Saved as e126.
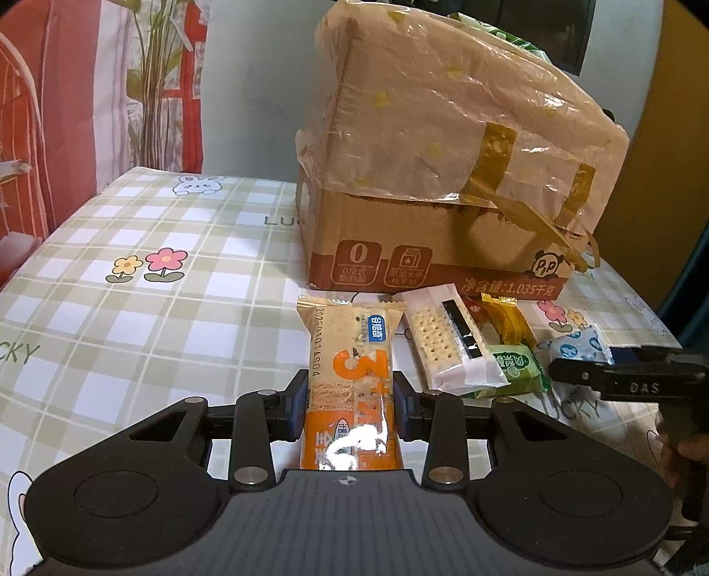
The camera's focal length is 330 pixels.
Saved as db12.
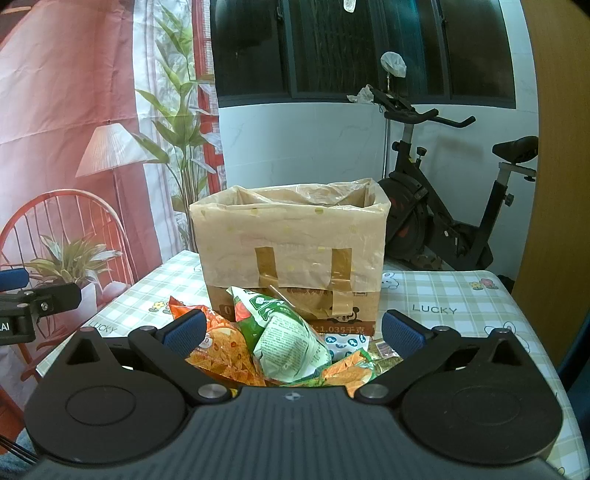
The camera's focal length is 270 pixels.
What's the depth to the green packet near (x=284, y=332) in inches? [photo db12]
11.4 inches
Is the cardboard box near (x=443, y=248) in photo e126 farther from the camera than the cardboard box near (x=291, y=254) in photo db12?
no
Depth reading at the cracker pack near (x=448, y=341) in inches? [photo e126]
8.7 inches
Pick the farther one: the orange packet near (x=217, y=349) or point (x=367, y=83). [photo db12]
point (x=367, y=83)
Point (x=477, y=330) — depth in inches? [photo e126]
8.8 inches
